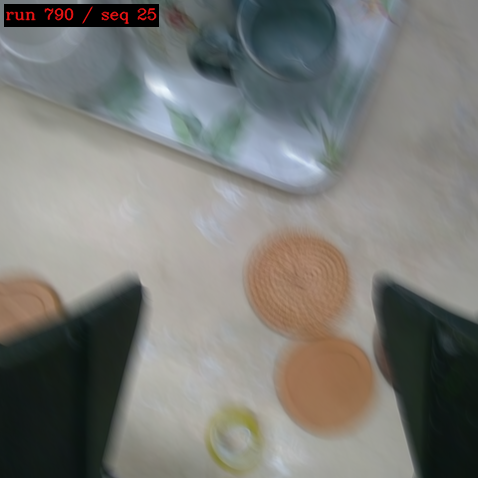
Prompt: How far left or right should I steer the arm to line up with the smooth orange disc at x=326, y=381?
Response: 60 mm right, roughly.

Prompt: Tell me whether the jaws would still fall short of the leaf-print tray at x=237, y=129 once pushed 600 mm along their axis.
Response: No.

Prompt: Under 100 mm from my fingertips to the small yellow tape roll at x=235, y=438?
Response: No.

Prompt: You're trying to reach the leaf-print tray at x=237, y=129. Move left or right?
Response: Hmm, left.

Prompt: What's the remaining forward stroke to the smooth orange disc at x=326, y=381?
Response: Approximately 46 mm.

